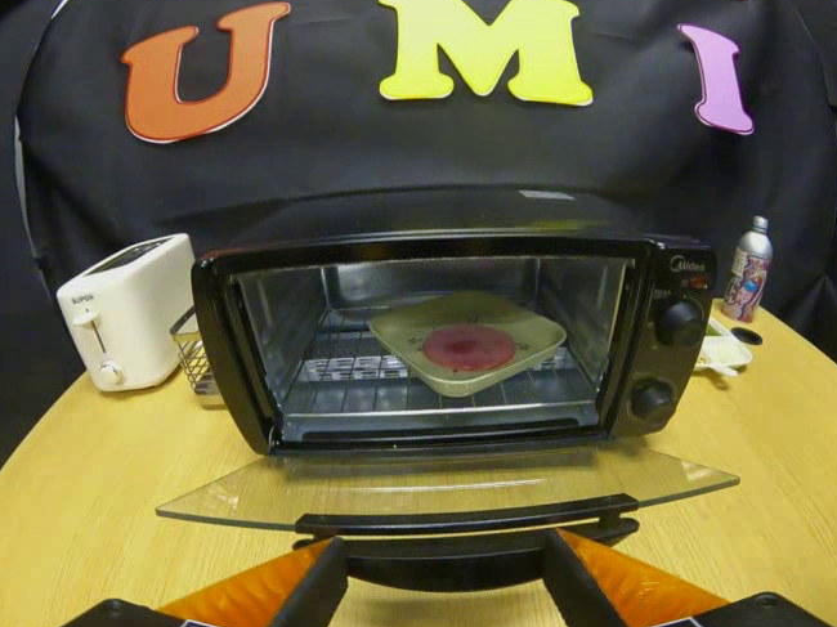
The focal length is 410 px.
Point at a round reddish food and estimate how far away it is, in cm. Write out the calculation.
Position in the image: (468, 346)
Endpoints: (424, 348), (514, 348)
Size in the image = 514 - 424 = 90 px
Actual size: about 7.2 cm
Depth = focal length * actual size / size in the image = 410 * 7.2 / 90 = 32.8 cm
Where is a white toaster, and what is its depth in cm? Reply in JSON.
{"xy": [124, 301], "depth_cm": 31.5}
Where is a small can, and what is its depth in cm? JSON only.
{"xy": [747, 273], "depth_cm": 44.4}
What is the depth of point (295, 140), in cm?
45.8
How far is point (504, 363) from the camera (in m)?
0.310
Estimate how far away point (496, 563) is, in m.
0.132
